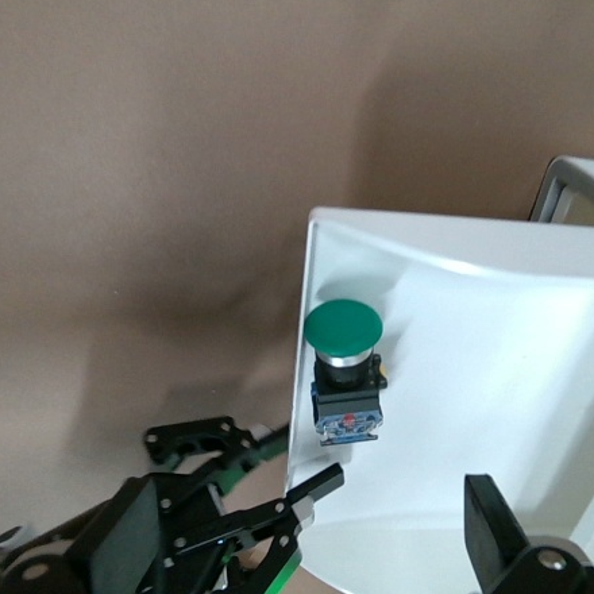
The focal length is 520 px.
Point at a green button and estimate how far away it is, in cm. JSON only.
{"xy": [343, 327], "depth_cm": 25.3}
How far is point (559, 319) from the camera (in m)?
0.297
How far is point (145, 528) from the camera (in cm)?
14.0
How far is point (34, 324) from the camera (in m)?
0.355
